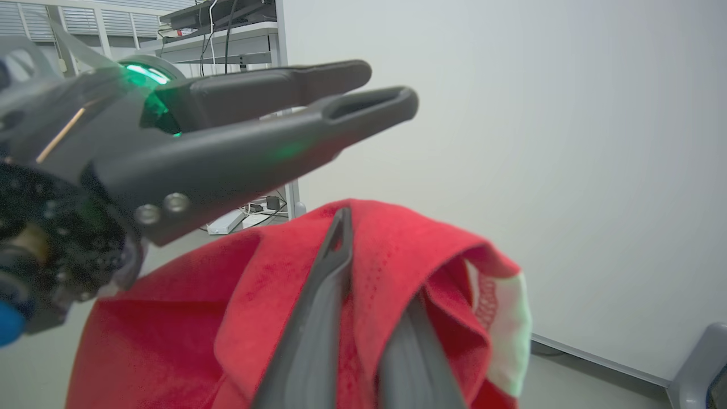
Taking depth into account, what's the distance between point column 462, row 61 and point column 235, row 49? 95.0 cm
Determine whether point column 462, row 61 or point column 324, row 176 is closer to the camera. Point column 462, row 61
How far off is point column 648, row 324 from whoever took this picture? 49.3 cm
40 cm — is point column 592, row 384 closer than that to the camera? Nope
